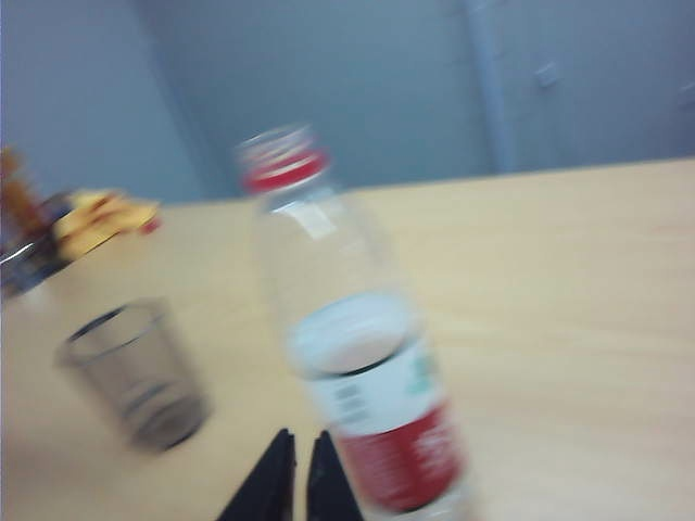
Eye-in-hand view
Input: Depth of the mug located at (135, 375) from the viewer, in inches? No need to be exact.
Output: 14 in
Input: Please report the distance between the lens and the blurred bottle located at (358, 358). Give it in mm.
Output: 208 mm
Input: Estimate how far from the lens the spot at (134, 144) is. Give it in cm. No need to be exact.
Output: 235 cm
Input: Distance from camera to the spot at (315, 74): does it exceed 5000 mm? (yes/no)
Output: no
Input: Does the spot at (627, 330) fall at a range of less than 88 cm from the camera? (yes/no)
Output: yes
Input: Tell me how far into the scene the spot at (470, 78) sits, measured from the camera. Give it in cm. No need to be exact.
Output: 184 cm
